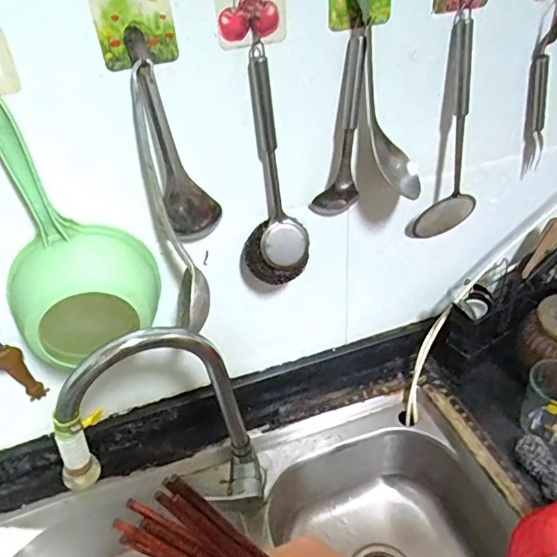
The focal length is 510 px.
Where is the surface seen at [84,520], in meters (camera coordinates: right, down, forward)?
(-0.299, 0.372, 0.778)

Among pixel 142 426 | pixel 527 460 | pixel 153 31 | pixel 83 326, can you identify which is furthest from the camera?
pixel 142 426

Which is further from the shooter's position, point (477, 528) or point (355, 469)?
point (355, 469)

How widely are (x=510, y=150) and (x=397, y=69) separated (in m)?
0.603

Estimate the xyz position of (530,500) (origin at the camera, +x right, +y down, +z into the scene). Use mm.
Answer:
(344, 304, 697)

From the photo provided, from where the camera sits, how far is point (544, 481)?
0.696 metres

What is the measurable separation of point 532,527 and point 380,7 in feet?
2.086

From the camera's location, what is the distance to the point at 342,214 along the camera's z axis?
0.712 m

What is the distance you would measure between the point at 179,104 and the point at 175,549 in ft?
1.643

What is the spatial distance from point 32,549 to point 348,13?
818 millimetres

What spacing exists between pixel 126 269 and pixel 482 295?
0.533m

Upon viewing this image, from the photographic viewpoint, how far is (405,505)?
0.856 meters

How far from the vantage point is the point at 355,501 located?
872mm

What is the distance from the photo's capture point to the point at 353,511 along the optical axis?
86.5cm

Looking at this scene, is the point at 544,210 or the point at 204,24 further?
the point at 544,210

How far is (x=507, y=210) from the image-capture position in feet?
2.697

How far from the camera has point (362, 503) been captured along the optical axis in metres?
0.869

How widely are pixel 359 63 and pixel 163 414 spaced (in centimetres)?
58.5

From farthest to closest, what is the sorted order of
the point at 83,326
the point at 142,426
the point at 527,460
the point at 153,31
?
1. the point at 142,426
2. the point at 527,460
3. the point at 83,326
4. the point at 153,31

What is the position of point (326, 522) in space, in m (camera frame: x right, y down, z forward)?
(0.080, 0.412, 0.858)

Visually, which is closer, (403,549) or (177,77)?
(177,77)

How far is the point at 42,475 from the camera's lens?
2.558ft

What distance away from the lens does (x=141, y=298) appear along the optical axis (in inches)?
22.78
